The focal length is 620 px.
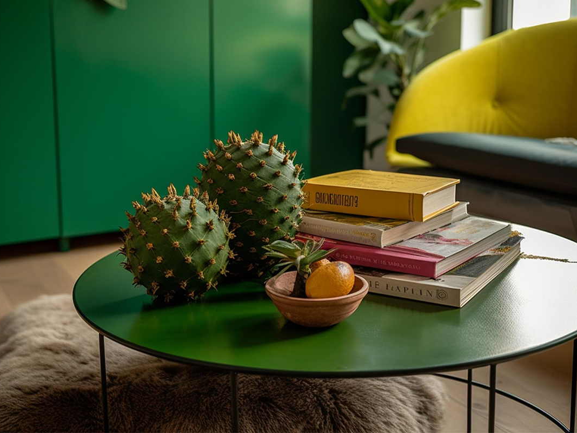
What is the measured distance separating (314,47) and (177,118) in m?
1.22

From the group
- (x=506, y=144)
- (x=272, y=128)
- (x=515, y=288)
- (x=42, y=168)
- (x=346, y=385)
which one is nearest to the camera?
(x=515, y=288)

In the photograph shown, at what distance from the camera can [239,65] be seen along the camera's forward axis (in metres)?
2.83

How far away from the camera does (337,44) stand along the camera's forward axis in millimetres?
3666

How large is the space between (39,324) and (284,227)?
929 mm

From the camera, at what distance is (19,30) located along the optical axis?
2.30 m

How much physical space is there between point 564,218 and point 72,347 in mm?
1310

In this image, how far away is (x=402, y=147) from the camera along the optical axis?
89.9 inches

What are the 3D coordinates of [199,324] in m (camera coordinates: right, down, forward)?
(-0.11, 0.14, 0.79)

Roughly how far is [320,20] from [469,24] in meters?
0.86

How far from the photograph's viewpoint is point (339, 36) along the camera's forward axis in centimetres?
366

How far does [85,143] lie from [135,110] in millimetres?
250

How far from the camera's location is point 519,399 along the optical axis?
1.17 m

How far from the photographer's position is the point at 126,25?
2520 mm

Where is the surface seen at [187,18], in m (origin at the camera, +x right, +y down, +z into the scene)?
(-0.43, -0.85, 2.65)

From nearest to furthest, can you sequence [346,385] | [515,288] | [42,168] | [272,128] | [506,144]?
[515,288], [346,385], [506,144], [42,168], [272,128]

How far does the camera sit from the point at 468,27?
10.4 feet

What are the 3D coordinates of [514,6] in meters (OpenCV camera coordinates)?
(1.14, -1.06, 3.13)

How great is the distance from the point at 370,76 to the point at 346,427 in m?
2.19

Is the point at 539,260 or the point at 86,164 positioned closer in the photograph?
the point at 539,260

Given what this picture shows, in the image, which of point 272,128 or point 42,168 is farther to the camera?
point 272,128

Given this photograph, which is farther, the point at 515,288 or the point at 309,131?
the point at 309,131

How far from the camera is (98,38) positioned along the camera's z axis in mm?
2464
